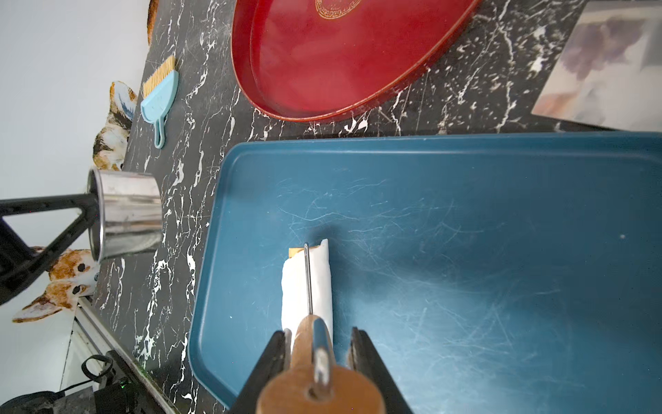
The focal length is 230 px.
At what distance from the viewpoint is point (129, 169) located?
0.484 meters

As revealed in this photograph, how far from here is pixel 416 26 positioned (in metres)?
0.205

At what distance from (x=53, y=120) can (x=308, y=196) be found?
0.604 m

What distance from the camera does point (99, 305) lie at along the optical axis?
47.0 centimetres

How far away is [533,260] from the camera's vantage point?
0.144 metres

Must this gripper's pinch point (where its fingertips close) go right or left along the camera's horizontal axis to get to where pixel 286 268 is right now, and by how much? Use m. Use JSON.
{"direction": "left", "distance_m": 0.029}

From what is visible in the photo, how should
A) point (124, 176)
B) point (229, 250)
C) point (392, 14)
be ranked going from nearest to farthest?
1. point (124, 176)
2. point (392, 14)
3. point (229, 250)

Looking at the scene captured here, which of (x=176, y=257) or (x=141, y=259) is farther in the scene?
(x=141, y=259)

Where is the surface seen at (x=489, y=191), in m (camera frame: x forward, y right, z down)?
(0.160, 0.117, -0.012)

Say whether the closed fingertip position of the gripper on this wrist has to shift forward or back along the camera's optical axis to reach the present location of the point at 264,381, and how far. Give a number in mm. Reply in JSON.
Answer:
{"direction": "back", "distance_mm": 33}

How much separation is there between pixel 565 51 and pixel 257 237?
0.289 meters

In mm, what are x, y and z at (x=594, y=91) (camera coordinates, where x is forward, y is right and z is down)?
(143, 169, -68)

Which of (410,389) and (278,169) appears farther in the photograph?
(278,169)

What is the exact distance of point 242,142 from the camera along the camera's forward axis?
30.9cm

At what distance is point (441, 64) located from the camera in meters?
0.192

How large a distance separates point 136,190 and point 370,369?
0.223 metres

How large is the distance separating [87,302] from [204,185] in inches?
18.30

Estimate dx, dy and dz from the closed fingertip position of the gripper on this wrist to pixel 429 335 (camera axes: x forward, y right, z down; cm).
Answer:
(7.1, 7.7, 3.4)

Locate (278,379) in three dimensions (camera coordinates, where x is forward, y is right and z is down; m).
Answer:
(0.060, -0.011, 0.041)

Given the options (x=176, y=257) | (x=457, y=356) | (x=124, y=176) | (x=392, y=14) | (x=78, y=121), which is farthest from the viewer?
(x=78, y=121)

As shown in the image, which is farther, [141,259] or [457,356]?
[141,259]

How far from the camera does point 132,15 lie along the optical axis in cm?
55.2

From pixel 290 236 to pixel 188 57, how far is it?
15.65 inches

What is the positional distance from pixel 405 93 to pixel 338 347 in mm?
200

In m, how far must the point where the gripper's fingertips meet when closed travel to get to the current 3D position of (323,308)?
0.082

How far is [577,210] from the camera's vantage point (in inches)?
5.41

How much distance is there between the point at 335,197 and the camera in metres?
0.220
